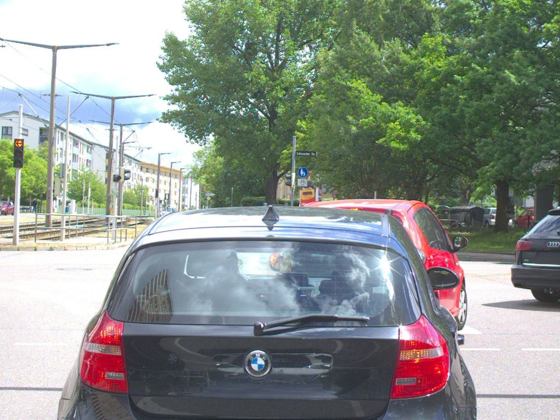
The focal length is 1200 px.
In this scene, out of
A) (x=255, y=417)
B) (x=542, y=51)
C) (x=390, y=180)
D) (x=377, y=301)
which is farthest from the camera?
(x=390, y=180)

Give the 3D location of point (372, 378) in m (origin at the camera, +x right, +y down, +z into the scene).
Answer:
(0.34, 0.63, 4.48)

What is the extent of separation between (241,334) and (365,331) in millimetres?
461

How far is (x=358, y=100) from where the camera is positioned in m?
55.0

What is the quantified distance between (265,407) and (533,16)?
37.8 m

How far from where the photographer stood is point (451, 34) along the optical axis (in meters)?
47.2

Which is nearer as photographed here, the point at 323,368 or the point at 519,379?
the point at 323,368

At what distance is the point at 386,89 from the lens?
50909 millimetres

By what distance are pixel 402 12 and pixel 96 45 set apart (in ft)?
64.6

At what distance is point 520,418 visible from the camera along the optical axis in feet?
26.8

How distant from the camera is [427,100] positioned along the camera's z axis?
172 feet

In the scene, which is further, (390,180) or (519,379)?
(390,180)

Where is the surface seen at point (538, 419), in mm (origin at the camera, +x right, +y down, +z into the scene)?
(1761, 1416, 8186)

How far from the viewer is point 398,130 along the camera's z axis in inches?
1749

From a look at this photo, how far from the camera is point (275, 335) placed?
440 centimetres

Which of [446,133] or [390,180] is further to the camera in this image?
[390,180]

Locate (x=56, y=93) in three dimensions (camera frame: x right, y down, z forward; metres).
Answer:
(-11.70, -6.05, 62.68)

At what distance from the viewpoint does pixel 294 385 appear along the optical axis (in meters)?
4.30

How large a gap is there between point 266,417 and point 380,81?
4777 centimetres

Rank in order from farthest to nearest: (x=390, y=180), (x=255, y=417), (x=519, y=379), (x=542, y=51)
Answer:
(x=390, y=180) > (x=542, y=51) > (x=519, y=379) > (x=255, y=417)

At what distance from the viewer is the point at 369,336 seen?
4374mm

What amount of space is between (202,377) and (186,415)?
0.15 m

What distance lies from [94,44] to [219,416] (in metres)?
60.2
